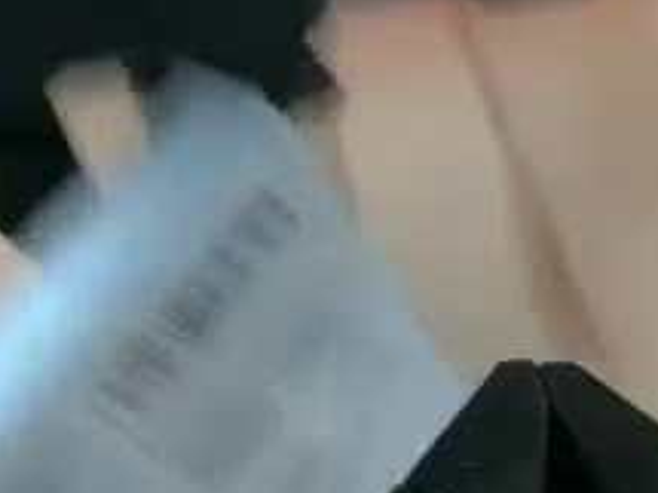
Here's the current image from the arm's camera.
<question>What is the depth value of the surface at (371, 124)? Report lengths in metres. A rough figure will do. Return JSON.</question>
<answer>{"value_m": 0.29}</answer>
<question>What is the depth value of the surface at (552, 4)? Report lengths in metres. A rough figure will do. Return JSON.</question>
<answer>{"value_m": 0.29}</answer>
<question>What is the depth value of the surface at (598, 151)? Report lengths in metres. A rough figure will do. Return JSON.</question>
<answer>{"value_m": 0.25}</answer>
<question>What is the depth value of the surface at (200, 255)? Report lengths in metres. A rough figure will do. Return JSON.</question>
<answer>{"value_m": 0.13}</answer>
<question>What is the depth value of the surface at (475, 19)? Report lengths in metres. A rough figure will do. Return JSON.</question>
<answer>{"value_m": 0.30}</answer>
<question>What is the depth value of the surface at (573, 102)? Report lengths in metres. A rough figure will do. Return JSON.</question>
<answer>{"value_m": 0.27}</answer>
